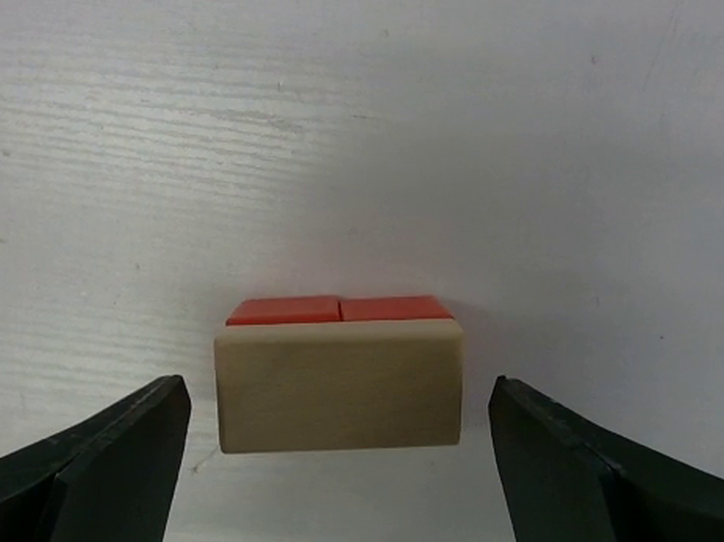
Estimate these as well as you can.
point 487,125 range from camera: 180 mm.
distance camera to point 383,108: 177 mm.
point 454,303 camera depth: 186 mm.
